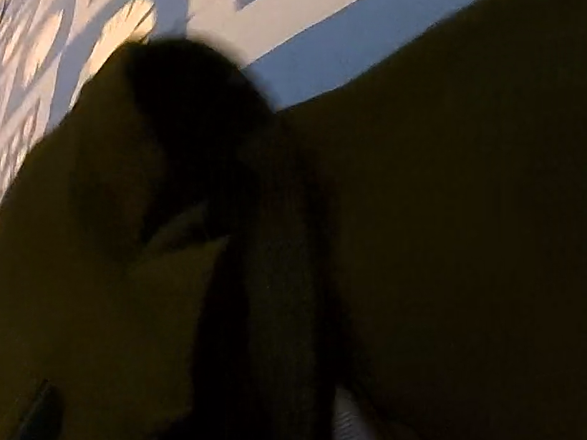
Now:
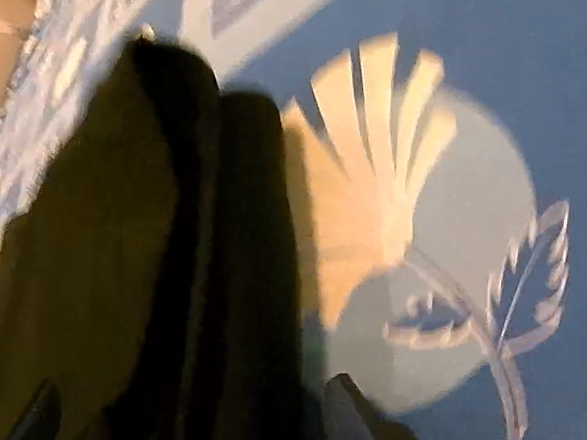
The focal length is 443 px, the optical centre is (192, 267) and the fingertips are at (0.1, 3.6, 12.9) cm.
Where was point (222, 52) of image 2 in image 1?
[246, 28]
